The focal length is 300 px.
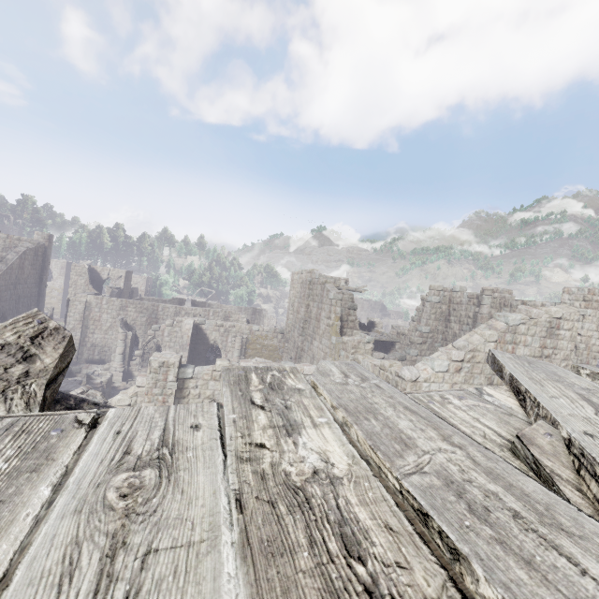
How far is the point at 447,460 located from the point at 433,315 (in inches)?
946

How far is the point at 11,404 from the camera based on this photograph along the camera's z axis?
1.53 meters

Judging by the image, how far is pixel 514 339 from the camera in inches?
529

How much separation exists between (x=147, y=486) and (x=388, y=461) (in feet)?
3.05

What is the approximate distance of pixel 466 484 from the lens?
3.71 feet

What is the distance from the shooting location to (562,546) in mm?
887

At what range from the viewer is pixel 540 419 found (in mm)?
1539

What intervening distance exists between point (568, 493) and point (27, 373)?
263cm

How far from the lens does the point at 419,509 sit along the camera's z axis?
102 centimetres

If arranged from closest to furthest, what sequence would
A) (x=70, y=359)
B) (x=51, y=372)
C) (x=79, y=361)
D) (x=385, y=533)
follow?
(x=385, y=533), (x=51, y=372), (x=70, y=359), (x=79, y=361)

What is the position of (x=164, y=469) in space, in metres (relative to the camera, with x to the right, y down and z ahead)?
(-0.53, 0.67, 1.17)

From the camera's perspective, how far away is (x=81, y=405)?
2.06 meters

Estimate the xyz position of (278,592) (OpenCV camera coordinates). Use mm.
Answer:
(-54, 753, 769)

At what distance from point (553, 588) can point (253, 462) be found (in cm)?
97

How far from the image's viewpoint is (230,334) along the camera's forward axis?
94.8 ft

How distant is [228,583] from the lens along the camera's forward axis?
31.2 inches

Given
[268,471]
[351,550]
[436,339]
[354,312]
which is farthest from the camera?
[436,339]

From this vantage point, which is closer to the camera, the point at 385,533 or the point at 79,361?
the point at 385,533

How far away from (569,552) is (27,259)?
1571 inches

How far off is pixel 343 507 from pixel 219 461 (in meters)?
0.53

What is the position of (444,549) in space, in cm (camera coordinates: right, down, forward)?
(44, 77, 92)

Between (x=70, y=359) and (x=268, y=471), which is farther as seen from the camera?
(x=70, y=359)

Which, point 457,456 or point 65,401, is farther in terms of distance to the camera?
point 65,401
